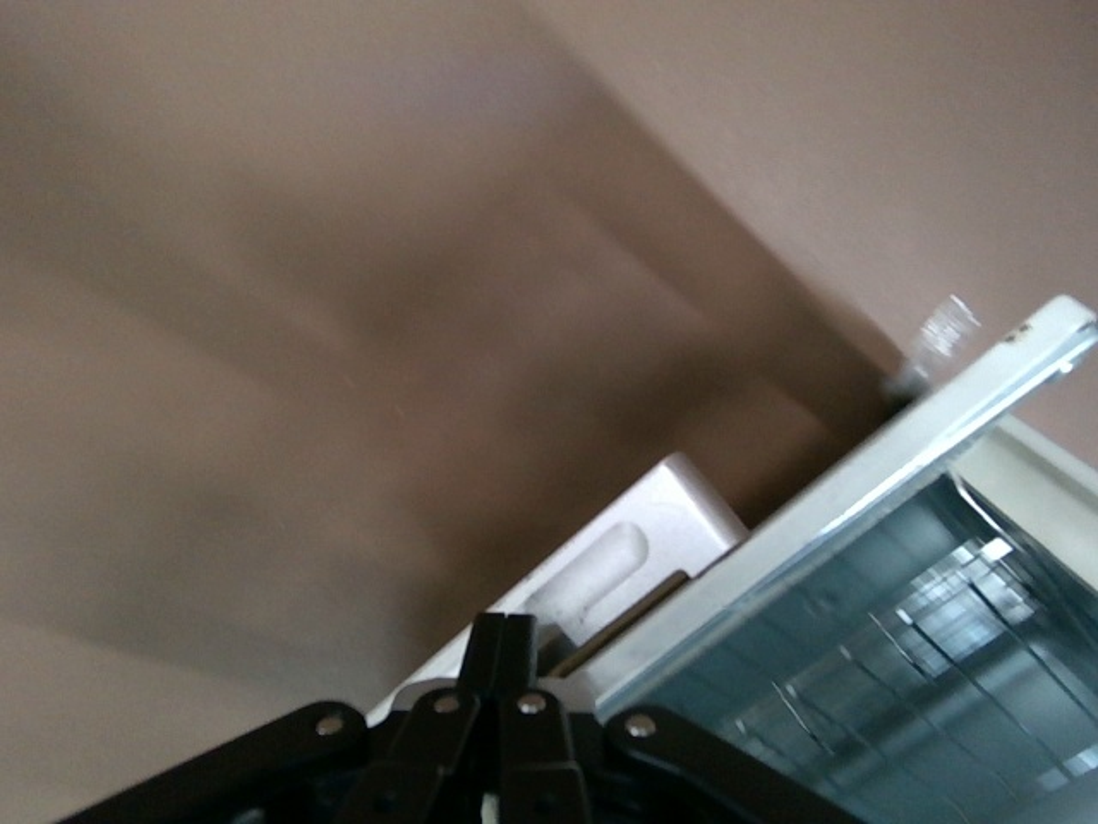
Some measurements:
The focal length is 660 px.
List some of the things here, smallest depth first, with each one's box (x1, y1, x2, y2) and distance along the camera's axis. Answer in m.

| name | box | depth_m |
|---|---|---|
| white toaster oven | [494, 297, 1098, 824] | 0.140 |
| clear plastic bottle | [885, 295, 980, 407] | 0.289 |

